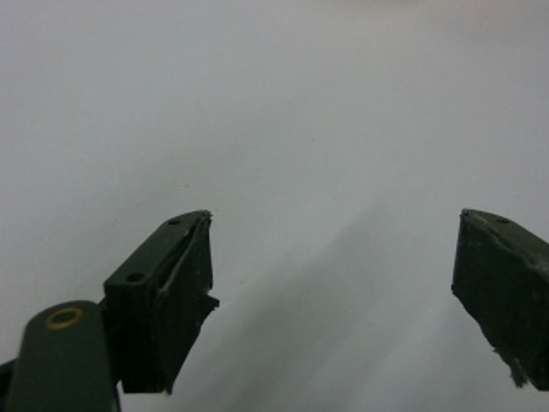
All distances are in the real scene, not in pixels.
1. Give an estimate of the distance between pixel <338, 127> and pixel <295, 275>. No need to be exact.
7 cm.
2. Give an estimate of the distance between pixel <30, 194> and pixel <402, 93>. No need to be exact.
17 cm.
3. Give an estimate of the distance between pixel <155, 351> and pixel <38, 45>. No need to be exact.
18 cm.
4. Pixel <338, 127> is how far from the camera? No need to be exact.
17 cm.
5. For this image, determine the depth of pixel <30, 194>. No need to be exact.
15 cm.
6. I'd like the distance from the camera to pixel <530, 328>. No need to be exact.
7 cm.
